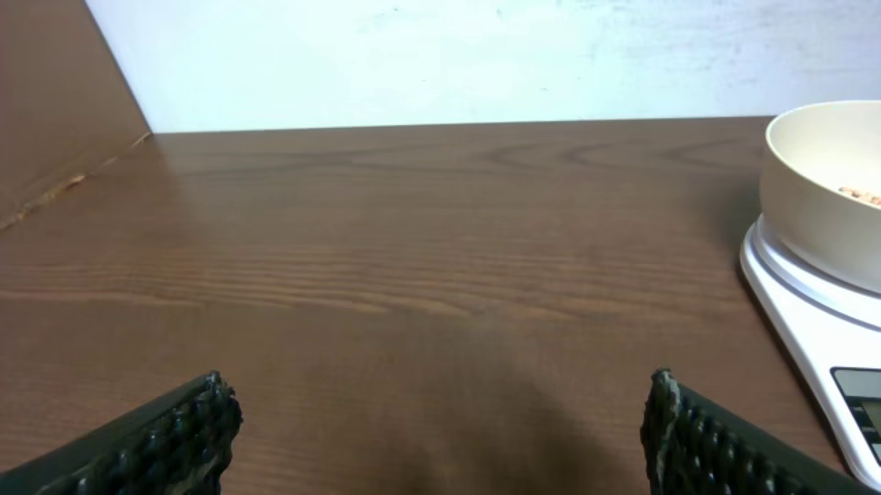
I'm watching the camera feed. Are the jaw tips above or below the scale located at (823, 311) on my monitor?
Below.
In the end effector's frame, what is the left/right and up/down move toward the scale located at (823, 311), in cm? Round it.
23 cm right and 8 cm down.
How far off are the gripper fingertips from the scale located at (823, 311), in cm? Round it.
29 cm.
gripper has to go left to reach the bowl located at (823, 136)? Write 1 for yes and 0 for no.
0
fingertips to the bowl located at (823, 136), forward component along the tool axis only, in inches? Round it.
10 in.
